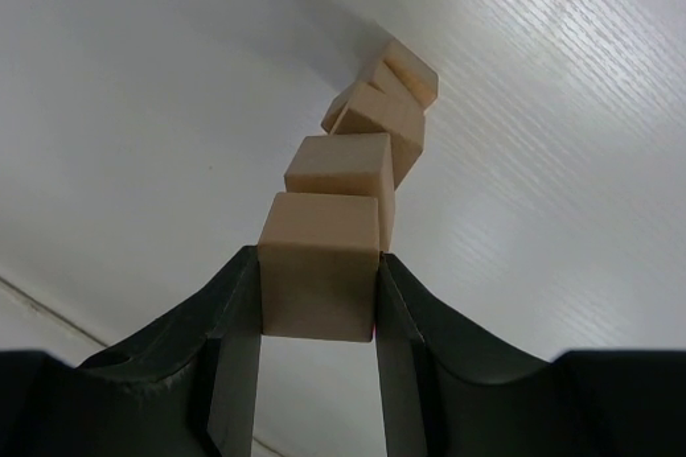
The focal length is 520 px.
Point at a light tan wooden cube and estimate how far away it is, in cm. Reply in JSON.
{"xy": [320, 243], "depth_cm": 12.8}
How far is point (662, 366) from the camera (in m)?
0.03
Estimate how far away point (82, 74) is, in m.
0.29
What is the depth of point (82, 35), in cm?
27.7
